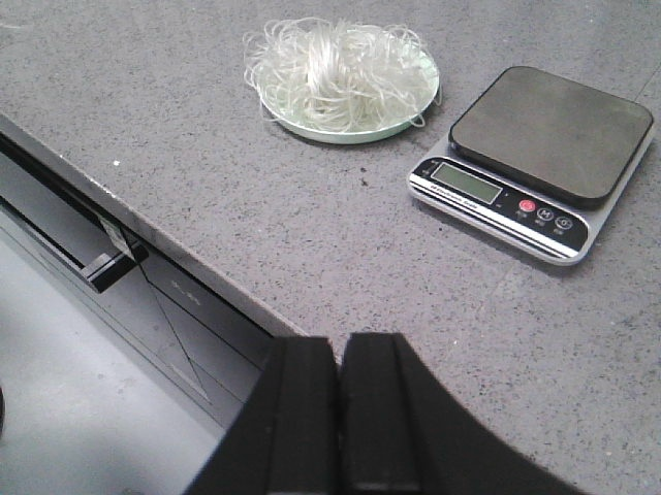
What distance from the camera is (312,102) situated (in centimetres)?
46.5

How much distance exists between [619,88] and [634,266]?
238 millimetres

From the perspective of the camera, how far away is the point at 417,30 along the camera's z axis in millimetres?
615

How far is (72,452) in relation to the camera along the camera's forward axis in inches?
44.44

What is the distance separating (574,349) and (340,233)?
18.7cm

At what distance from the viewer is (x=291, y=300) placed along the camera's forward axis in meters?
0.37

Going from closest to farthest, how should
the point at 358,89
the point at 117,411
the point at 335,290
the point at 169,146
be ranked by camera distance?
1. the point at 335,290
2. the point at 358,89
3. the point at 169,146
4. the point at 117,411

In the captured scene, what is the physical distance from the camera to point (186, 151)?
19.01 inches

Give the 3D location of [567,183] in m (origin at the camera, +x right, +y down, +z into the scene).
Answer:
(0.185, -0.040, 0.394)

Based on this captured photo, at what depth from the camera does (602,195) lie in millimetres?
384

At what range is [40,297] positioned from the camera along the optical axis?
1.40 meters

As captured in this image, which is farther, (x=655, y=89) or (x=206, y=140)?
(x=655, y=89)

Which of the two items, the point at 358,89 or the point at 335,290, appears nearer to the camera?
the point at 335,290

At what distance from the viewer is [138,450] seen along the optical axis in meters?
1.13

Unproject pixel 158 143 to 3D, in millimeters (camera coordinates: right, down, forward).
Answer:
(-162, -88, 491)

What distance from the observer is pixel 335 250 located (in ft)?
1.32

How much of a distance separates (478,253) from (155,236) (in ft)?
0.87

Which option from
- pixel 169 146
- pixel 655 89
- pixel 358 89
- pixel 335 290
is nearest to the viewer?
pixel 335 290

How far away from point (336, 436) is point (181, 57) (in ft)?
1.92

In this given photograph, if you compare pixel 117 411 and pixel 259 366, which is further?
pixel 117 411

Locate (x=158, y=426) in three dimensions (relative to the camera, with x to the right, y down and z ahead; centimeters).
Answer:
(-38.2, 43.3, 116.0)

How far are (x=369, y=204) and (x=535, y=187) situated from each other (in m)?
0.13
